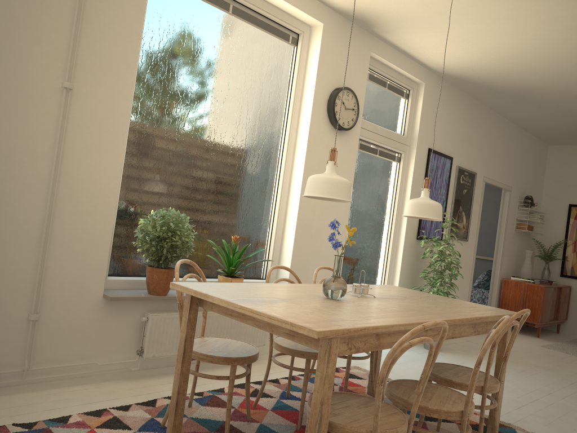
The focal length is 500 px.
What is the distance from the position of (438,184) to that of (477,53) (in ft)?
4.95

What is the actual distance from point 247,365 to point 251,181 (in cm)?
165

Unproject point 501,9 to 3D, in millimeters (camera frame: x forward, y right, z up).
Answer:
(3763, 1606, 1527)

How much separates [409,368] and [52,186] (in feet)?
10.4

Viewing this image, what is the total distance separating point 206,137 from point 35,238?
1.38 metres

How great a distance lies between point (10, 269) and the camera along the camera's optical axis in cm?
259

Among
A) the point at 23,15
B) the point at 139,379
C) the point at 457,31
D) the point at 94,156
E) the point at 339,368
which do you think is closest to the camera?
the point at 23,15

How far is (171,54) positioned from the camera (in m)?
3.33

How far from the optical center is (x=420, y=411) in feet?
6.77

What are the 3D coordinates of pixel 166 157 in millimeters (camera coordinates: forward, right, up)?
(3373, -823, 373)

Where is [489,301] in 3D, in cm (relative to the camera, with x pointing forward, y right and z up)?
(711, 287, -127)

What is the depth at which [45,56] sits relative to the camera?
262 centimetres

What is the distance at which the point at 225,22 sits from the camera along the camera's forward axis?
3.62 meters

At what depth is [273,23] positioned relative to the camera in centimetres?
395

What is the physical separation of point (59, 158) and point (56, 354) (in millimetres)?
1092

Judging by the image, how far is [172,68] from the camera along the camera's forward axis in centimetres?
335

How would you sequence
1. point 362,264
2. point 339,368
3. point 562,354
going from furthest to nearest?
point 562,354 → point 362,264 → point 339,368

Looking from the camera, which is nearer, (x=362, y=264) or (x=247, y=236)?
(x=247, y=236)

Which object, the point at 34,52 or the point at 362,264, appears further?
the point at 362,264

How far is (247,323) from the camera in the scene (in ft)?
6.76

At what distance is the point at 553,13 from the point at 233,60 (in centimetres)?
240

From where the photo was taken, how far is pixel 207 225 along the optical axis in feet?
12.0

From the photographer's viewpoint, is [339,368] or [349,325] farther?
[339,368]
